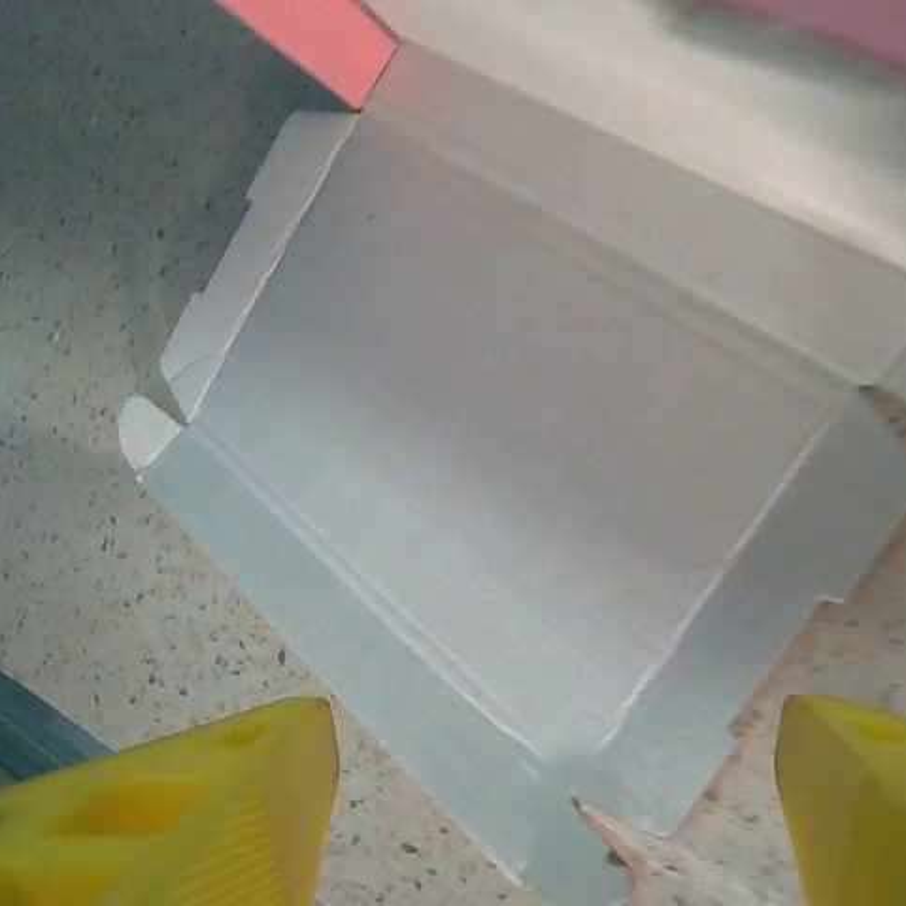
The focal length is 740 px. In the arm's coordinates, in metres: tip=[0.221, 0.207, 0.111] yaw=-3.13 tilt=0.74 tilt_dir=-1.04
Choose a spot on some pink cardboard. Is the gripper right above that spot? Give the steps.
Pink cardboard: pixel (335, 38)
Spot straight below the gripper: (721, 658)
Gap right in the image ≈ -0.105 m
Gap up in the image ≈ 0.188 m
Image right, in the arm's axes = (cos(yaw), sin(yaw)) = (cos(-3.13), sin(-3.13)) = (-1.000, -0.012)
Image up, in the arm's axes = (-sin(yaw), cos(yaw)) = (0.012, -1.000)
Move = gap right · image right + gap up · image up = -0.105 · (-1.000, -0.012) + 0.188 · (0.012, -1.000) = (0.107, -0.187) m
Goal = tip + move = (0.221, 0.207) + (0.107, -0.187) = (0.328, 0.020) m
Distance to move = √(0.107² + (-0.187)²) = 0.215 m
Lined up (within 0.02 m)? 0.215 ≥ 0.02, so no
